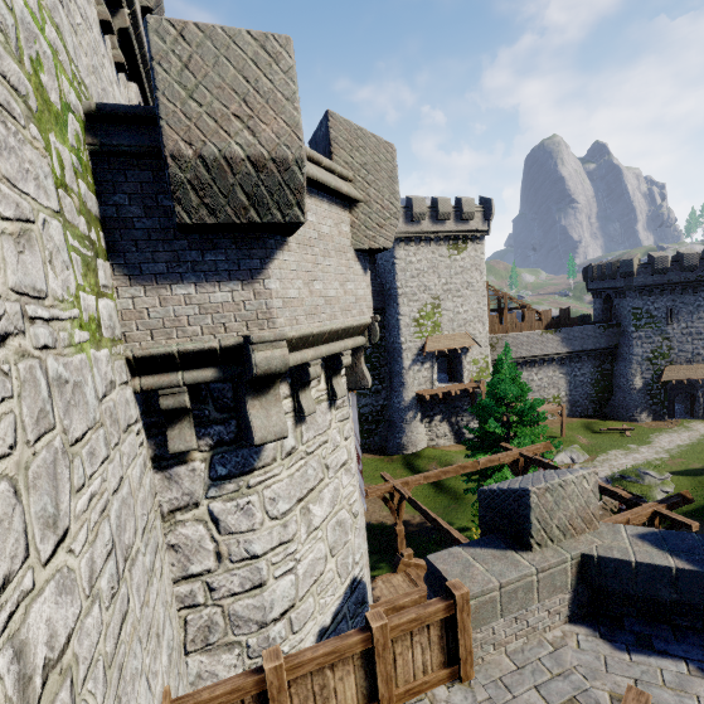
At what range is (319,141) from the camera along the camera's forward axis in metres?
7.35

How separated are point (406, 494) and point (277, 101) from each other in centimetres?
1323

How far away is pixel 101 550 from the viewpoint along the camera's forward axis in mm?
2781

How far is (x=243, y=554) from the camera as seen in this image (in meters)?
5.53

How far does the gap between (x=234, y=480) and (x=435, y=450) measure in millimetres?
32947

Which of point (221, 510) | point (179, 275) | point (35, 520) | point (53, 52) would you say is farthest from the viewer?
point (221, 510)

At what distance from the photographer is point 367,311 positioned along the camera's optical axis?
7573 mm

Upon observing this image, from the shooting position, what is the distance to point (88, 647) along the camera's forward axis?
233cm

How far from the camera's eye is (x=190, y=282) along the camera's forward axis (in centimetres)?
466

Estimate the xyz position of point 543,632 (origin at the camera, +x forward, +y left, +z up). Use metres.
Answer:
(5.47, -2.69, -3.94)

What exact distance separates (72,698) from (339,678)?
3.33 m

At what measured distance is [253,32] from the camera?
4.07 meters

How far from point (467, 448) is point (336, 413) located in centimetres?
1773

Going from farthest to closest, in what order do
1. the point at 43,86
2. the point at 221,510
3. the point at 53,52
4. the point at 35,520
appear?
the point at 221,510
the point at 53,52
the point at 43,86
the point at 35,520

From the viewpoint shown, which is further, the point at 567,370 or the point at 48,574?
the point at 567,370

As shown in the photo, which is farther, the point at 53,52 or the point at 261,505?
the point at 261,505

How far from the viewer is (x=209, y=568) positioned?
5.39m

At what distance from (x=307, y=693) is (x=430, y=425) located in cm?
3511

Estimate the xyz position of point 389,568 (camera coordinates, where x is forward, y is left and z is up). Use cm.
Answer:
(2122, -205, -1161)

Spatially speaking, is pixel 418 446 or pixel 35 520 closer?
pixel 35 520

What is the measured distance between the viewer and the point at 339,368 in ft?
22.7

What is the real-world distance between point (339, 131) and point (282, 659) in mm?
7430

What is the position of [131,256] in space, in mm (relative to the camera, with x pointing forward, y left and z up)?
(4434, 2363, 1025)
